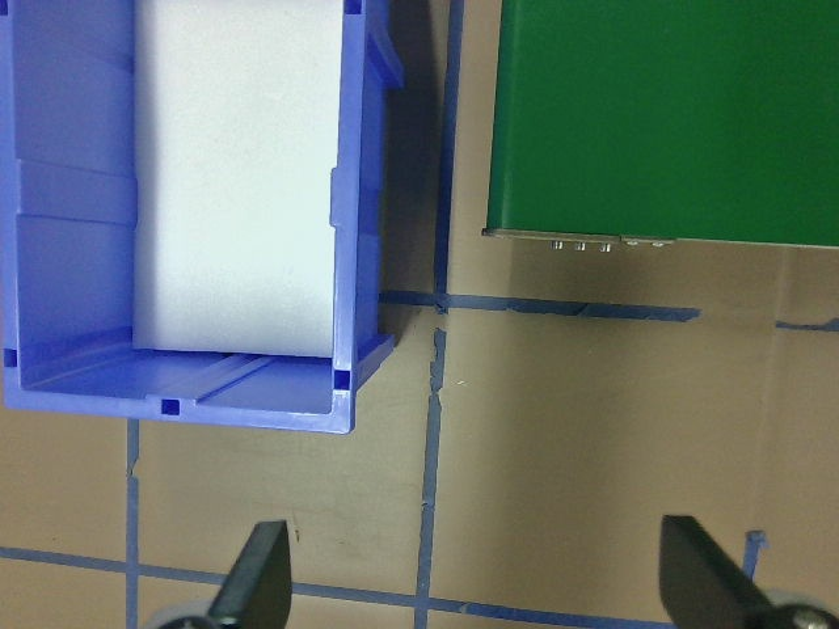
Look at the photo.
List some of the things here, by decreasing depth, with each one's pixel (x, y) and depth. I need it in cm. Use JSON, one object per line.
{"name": "white foam sheet", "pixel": [236, 119], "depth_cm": 41.9}
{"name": "blue plastic bin", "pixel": [68, 182], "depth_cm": 36.5}
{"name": "green box", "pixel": [650, 119], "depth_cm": 35.0}

